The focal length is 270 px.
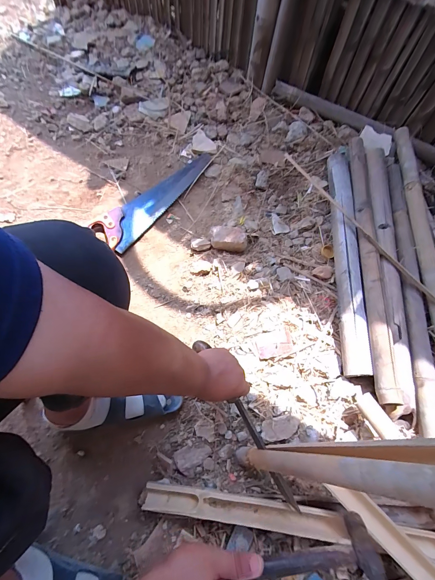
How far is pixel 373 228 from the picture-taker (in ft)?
2.487

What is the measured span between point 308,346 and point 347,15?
1.142m

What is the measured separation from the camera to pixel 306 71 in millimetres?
1102

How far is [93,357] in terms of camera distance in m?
0.221

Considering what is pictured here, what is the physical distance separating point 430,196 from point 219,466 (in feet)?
3.603

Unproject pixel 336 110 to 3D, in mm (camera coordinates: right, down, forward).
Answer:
(457, -684, 1047)

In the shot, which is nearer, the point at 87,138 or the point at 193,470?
the point at 193,470

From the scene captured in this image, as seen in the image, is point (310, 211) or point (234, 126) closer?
point (310, 211)

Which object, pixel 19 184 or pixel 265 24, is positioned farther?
pixel 265 24

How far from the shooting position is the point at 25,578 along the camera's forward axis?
0.412 metres

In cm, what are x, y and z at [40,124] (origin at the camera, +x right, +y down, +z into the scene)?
(-66.5, -62.3, 102.1)

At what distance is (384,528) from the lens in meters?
0.463

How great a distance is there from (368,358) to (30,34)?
6.721 ft

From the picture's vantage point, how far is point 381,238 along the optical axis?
29.36 inches

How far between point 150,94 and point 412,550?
4.816ft

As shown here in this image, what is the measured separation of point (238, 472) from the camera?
546mm

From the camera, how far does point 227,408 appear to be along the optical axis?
1.930ft

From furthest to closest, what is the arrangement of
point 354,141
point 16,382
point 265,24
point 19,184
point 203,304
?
point 265,24
point 354,141
point 19,184
point 203,304
point 16,382

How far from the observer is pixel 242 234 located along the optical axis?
2.522 ft

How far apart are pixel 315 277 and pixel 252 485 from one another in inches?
20.46

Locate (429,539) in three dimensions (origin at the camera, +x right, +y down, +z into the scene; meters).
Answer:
(0.368, 0.435, 0.463)

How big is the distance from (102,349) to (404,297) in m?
0.716

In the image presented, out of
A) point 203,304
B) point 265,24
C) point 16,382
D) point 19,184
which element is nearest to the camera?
point 16,382
